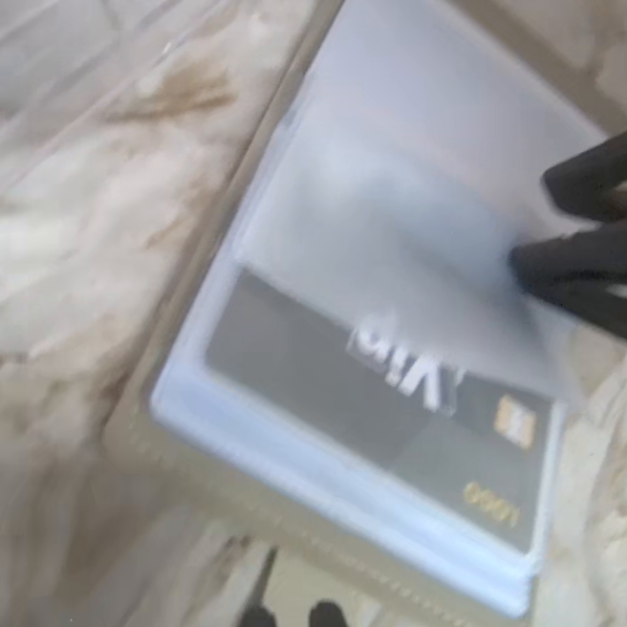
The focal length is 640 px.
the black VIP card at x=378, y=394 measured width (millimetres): 27
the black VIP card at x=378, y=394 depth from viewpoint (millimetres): 145
